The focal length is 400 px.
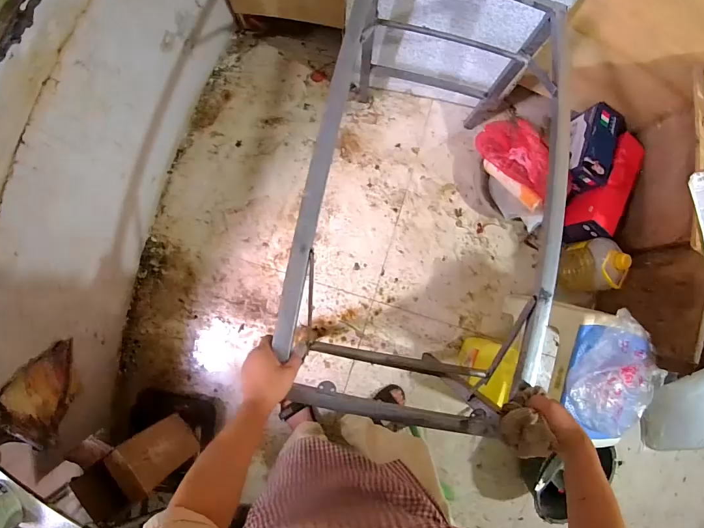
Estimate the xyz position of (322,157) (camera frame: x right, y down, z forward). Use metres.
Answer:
(-0.044, -0.161, 0.587)

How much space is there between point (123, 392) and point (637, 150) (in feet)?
6.588

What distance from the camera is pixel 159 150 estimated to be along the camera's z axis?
116.7cm

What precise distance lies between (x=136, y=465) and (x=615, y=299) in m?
1.535

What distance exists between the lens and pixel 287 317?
558 millimetres

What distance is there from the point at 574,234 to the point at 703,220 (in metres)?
0.555

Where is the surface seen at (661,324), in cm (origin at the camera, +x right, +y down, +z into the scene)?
(90.2, 15.1, 89.7)

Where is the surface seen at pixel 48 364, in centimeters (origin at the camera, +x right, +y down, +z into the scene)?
(-80.9, 24.6, 81.0)

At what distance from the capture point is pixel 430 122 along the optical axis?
1.329 m

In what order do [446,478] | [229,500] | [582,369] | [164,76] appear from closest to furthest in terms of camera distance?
[229,500], [582,369], [164,76], [446,478]

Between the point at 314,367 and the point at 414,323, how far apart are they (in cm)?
35.4

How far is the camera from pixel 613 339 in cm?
79.0

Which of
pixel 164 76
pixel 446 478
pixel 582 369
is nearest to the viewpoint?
pixel 582 369

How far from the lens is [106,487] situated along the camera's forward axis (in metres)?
0.766

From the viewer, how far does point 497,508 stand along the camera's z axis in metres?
1.238

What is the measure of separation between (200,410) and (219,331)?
27.4 cm

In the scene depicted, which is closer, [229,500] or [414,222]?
[229,500]

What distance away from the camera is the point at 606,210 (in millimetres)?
1041

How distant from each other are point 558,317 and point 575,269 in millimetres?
552

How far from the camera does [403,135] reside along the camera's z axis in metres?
1.288

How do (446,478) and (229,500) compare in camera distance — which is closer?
(229,500)

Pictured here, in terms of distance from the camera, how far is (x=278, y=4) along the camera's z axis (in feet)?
3.917

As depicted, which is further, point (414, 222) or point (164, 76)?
point (414, 222)
